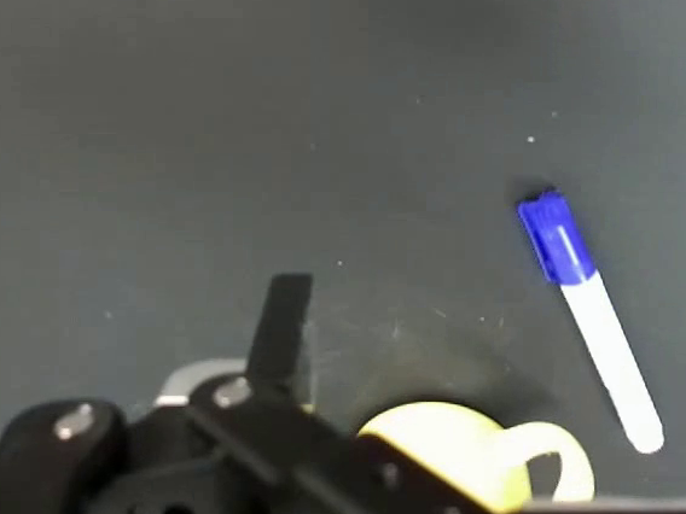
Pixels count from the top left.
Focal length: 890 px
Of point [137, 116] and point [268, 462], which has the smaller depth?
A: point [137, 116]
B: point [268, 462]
B

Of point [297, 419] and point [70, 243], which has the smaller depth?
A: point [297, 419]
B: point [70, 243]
A

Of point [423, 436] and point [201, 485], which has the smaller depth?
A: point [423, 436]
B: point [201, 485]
B

